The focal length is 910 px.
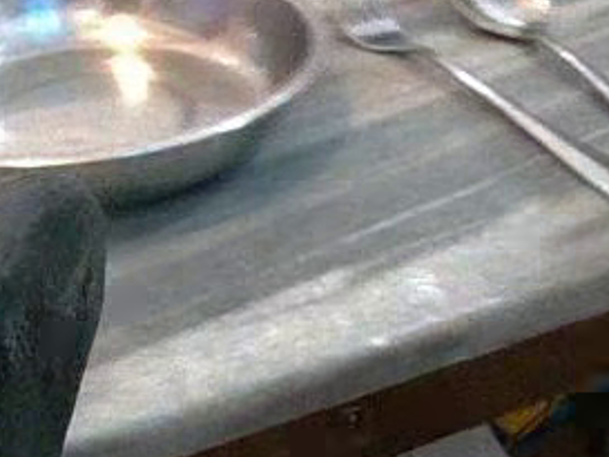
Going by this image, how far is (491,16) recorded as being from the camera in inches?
14.44

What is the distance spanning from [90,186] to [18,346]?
167 mm

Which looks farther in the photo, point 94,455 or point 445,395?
point 445,395

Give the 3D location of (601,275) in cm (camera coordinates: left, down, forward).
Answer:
(-8.1, 1.3, 24.2)

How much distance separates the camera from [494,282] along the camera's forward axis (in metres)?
0.24

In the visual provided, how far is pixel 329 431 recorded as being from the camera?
8.98 inches

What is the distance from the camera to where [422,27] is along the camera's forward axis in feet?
1.23

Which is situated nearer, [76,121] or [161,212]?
[161,212]

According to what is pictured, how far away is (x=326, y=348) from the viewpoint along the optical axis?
0.713 ft

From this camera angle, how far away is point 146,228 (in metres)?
0.25

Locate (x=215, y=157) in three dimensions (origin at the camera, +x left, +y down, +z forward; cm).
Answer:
(2.5, -2.0, 25.4)

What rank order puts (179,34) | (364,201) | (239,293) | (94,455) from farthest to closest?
1. (179,34)
2. (364,201)
3. (239,293)
4. (94,455)

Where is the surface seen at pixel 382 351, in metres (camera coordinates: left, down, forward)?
(-0.019, 0.030, 0.221)

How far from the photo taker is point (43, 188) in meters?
0.09

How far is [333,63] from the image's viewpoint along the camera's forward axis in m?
0.34

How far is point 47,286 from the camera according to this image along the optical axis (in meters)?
0.08

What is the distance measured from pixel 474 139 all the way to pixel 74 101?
0.445 ft

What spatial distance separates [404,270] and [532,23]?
0.560 ft

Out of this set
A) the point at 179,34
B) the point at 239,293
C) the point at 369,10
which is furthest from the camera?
the point at 369,10

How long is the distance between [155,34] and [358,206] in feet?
0.39

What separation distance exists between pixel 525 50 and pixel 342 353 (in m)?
0.19

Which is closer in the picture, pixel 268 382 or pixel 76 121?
pixel 268 382

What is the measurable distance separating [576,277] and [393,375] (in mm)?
57
